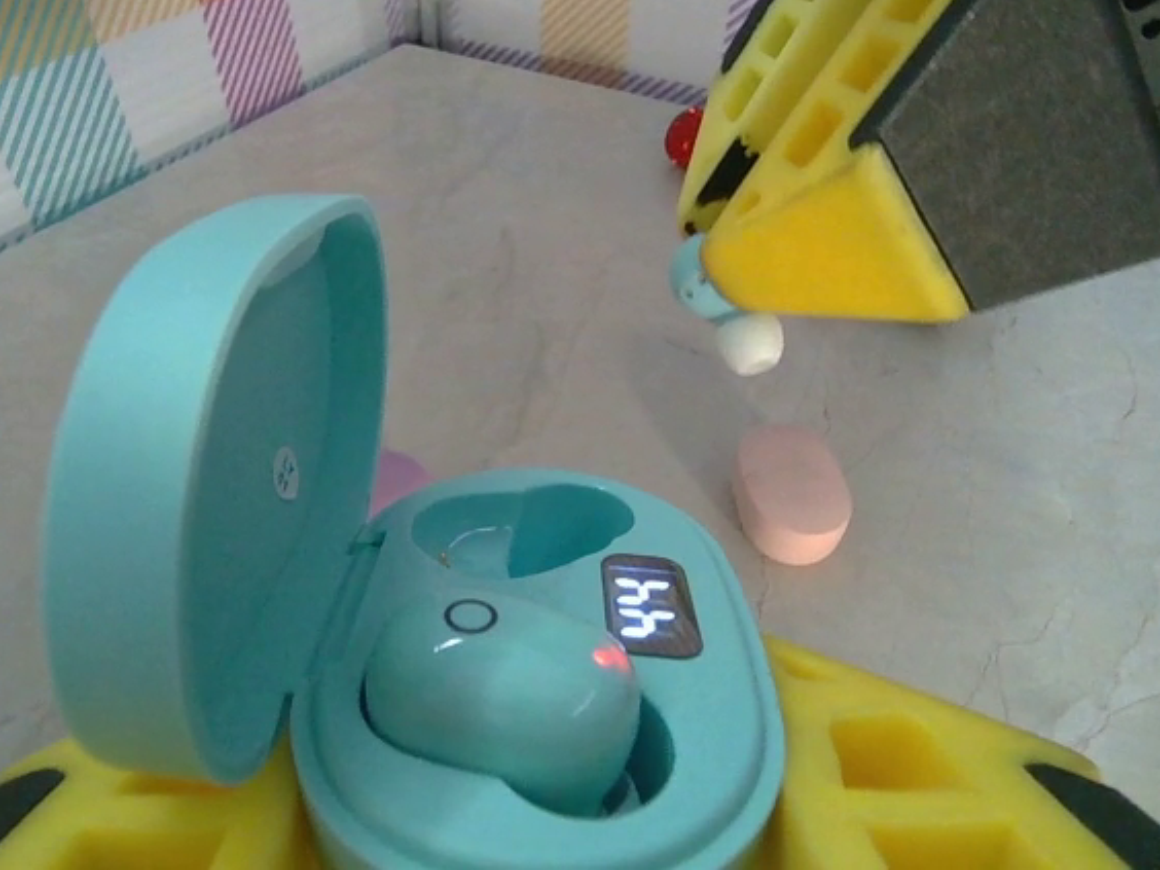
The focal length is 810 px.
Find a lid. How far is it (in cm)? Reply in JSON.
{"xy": [223, 515], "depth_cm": 6.7}
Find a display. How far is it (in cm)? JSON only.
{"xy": [648, 597], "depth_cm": 7.7}
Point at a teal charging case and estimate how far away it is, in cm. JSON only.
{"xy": [223, 583], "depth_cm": 6.6}
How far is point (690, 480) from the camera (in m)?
0.347
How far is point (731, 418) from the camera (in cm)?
37.6
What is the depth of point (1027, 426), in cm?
37.5
